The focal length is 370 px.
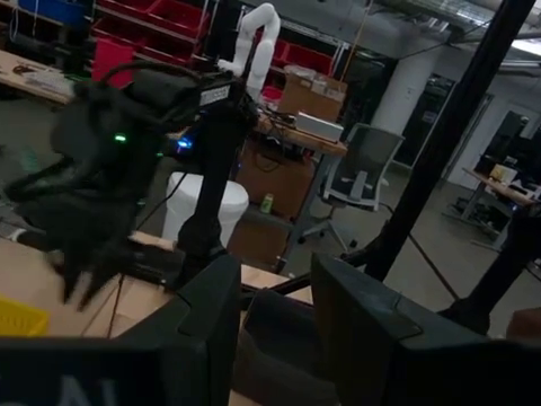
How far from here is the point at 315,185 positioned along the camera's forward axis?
8.577 feet

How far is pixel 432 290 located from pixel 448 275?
471 mm

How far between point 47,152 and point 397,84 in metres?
4.698

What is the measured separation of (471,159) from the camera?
579.0 centimetres

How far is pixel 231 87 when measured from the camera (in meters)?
0.597

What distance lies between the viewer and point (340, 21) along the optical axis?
523.9 centimetres

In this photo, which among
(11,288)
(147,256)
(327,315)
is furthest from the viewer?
(147,256)

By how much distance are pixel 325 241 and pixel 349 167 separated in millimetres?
705

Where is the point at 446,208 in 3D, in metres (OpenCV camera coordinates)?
(2.568, 0.076, 5.489)

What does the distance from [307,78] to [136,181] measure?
7.448 ft

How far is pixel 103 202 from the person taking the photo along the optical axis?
35.3 cm

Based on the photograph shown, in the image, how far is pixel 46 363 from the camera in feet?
0.109

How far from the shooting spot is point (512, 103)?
5.524 m

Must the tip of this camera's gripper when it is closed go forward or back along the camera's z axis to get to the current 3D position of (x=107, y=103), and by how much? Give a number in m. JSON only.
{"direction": "forward", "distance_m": 0.219}

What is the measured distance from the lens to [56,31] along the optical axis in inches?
152.38

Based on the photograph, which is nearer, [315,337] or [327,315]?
[327,315]

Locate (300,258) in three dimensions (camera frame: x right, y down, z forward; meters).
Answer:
(0.232, 0.445, 2.930)

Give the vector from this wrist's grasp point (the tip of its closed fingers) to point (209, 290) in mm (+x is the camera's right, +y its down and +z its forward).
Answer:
(-16, -2, -34)

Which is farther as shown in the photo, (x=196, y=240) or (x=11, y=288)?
(x=196, y=240)

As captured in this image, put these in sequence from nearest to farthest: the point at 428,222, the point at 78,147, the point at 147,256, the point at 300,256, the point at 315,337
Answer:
the point at 78,147
the point at 315,337
the point at 147,256
the point at 300,256
the point at 428,222

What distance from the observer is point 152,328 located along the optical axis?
6.1 cm

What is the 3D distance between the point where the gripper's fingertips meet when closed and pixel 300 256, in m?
2.895

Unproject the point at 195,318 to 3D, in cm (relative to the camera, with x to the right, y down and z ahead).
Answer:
(-1.3, 2.1, 6.4)

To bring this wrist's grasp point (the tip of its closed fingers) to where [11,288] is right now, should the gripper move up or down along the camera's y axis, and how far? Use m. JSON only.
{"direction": "down", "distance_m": 0.090}

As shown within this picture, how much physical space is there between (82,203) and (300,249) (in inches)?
109.29

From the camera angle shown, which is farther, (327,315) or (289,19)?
(289,19)

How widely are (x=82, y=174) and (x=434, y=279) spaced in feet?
12.297
